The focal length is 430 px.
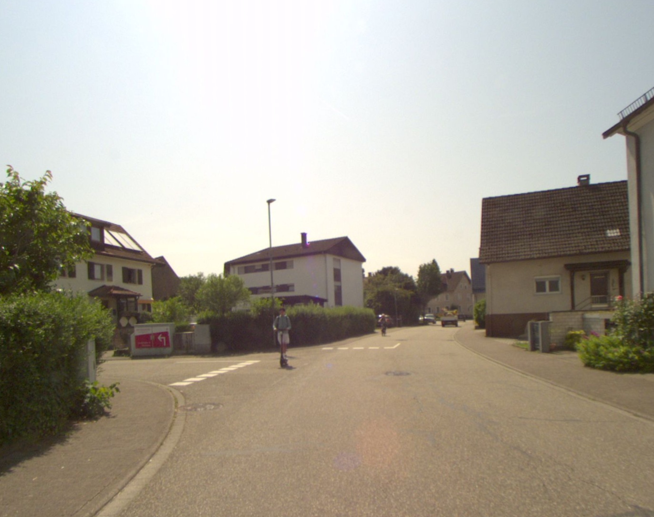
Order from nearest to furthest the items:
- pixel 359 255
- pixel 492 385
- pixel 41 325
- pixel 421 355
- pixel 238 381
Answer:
pixel 41 325, pixel 492 385, pixel 238 381, pixel 421 355, pixel 359 255

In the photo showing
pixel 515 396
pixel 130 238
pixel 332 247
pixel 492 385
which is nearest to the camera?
pixel 515 396

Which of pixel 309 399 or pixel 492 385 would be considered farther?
pixel 492 385

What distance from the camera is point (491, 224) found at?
2822cm

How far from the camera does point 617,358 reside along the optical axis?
32.0 ft

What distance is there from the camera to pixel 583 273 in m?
24.3

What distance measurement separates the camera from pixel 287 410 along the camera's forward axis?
753cm

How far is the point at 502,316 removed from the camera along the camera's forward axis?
2567cm

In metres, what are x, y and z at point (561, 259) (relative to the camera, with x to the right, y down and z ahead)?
(13.17, 0.17, 24.85)

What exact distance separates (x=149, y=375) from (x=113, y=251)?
23026mm

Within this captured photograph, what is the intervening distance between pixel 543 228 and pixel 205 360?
20.6m

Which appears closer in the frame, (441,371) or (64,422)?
(64,422)

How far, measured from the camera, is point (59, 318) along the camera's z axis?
5.93 m

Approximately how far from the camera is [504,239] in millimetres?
26806

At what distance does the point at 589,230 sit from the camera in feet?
82.4

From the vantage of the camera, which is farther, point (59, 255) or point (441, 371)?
point (441, 371)

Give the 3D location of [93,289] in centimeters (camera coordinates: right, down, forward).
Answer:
(-1664, 230, 3069)

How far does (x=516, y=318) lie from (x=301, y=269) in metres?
31.3

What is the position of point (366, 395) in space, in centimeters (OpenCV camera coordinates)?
(81, 290, 889)

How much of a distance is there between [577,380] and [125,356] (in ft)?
67.7

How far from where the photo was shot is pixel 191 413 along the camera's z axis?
7.50 m

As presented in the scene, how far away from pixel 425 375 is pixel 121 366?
1260 cm

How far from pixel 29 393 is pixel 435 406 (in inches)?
243
